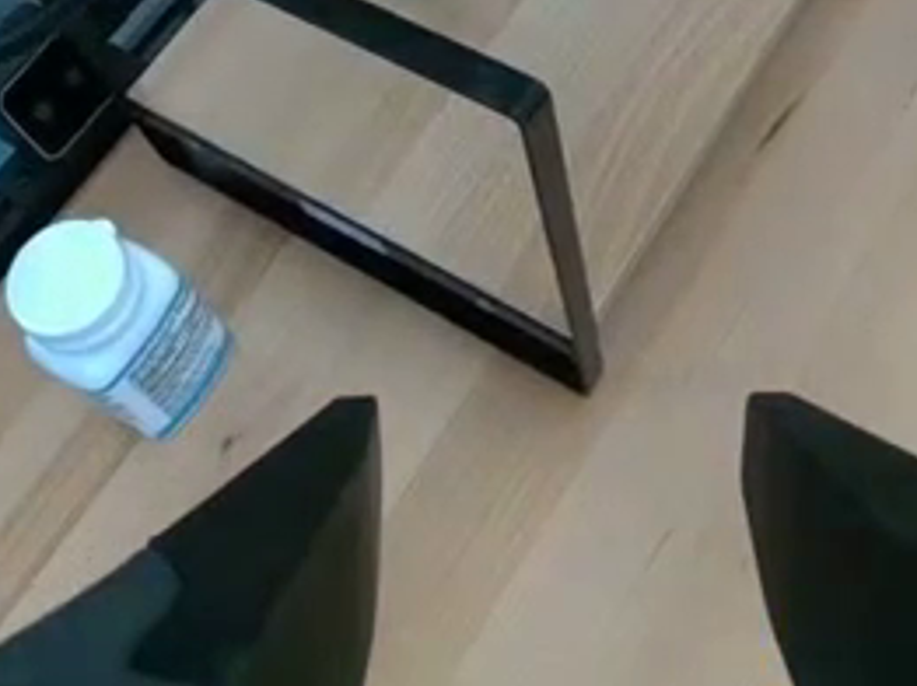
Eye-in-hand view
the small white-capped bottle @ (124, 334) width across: 49 millimetres
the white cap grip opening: 37 millimetres
